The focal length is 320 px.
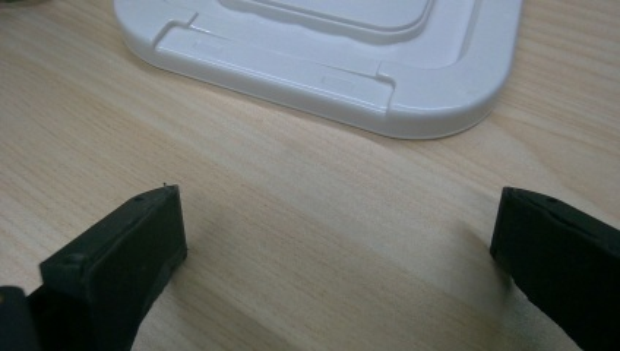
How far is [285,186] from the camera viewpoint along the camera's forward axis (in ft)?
0.350

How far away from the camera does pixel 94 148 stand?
114 mm

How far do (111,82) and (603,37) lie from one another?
211mm

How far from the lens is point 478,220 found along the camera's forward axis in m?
0.101

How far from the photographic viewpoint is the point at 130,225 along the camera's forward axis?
0.062m

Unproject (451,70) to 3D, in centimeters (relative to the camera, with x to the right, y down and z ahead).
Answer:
(5.1, -3.7, 11.3)

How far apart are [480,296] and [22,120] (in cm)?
17.0

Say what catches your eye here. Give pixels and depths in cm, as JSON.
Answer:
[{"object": "white lid", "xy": [329, 50], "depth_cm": 12.7}]

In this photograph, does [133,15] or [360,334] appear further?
[133,15]

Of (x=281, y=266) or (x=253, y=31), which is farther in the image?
(x=253, y=31)

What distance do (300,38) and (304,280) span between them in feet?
0.311

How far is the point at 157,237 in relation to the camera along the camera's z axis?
0.227 feet

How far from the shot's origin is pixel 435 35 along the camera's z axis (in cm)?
13.1

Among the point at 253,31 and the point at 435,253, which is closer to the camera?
the point at 435,253

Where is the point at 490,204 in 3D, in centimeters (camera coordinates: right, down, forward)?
(5.9, 0.9, 10.3)

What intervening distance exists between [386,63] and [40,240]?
12.9cm

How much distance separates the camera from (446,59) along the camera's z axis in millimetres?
126

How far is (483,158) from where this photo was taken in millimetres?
111
